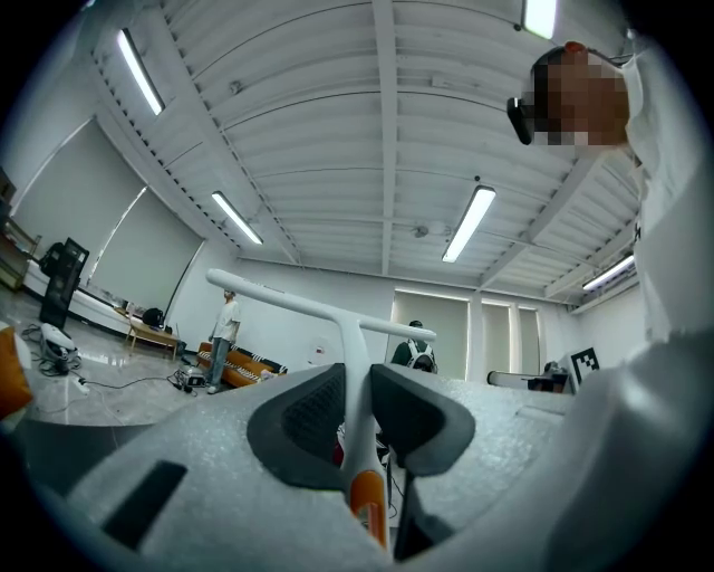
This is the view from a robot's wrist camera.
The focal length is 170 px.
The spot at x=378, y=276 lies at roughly 341 centimeters from the camera.
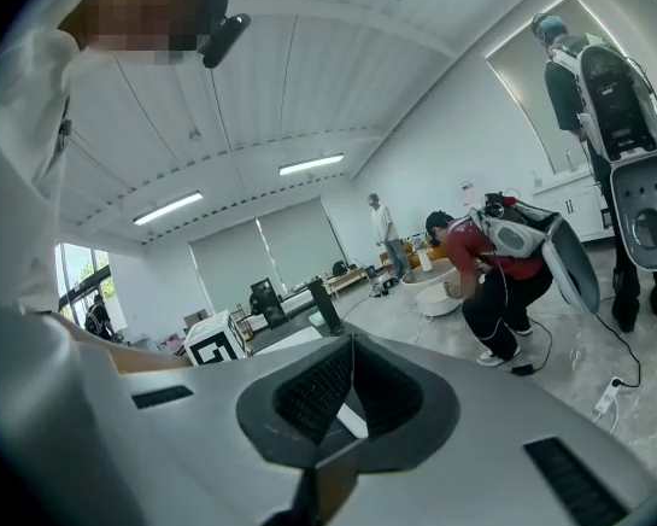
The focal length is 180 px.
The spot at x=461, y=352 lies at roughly 103 centimeters from the camera.
